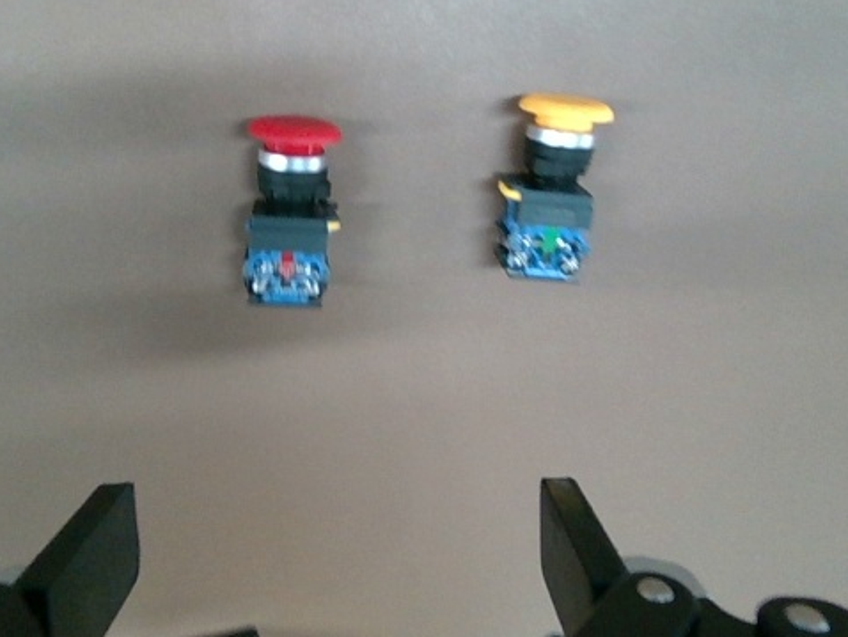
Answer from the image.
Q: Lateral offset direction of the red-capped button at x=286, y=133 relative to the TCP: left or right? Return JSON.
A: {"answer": "left"}
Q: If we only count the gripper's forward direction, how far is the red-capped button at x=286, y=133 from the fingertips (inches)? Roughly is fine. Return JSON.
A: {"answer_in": 5}
